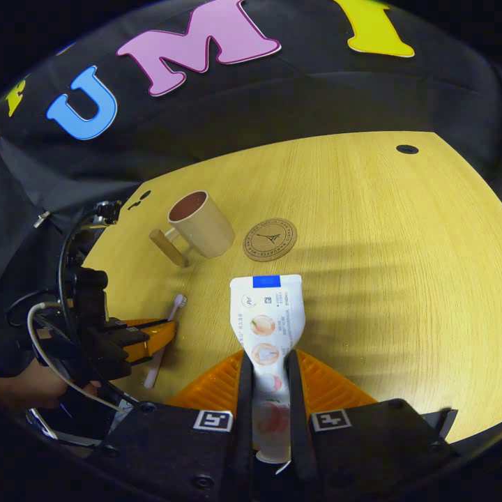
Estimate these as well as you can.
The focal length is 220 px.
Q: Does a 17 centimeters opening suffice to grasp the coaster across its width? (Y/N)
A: Y.
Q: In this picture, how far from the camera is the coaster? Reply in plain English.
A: From the lens, the coaster is about 36.5 centimeters away.
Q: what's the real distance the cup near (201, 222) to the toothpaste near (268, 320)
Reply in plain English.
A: The toothpaste lies at a distance from the cup of about 25.1 centimeters.
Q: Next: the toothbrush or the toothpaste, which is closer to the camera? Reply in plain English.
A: Between the toothbrush and the toothpaste, the lens is nearest to the toothpaste.
